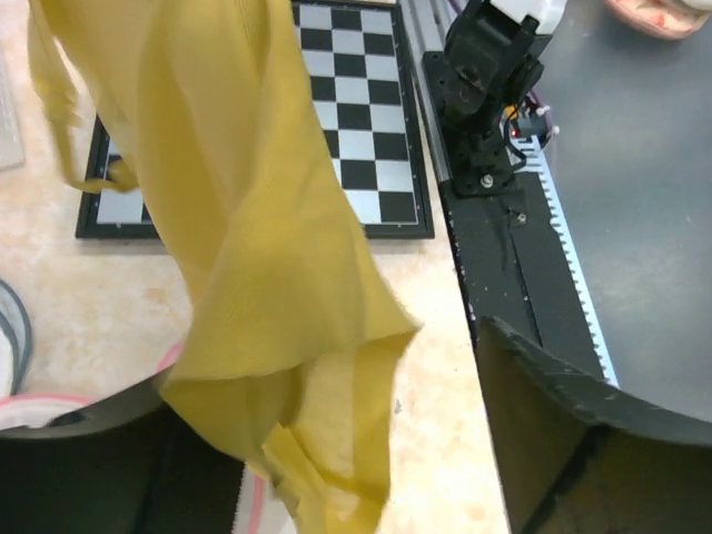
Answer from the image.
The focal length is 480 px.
distance camera to the surface at (346, 78)	52.2 cm
distance from camera to the surface at (641, 229)	51.4 cm
camera depth of the surface at (158, 39)	8.0 cm
camera range to the surface at (404, 50)	55.0 cm
the surface at (656, 67) camera distance	62.1 cm
